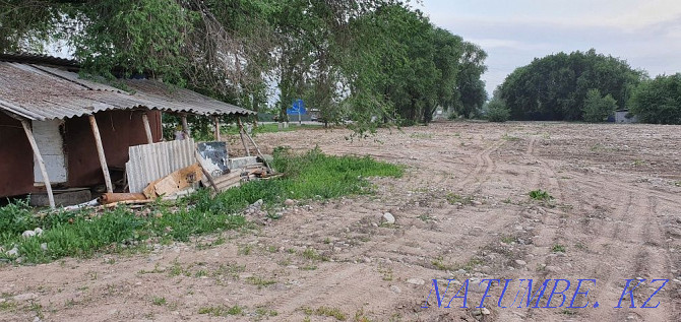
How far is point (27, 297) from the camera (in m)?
4.16
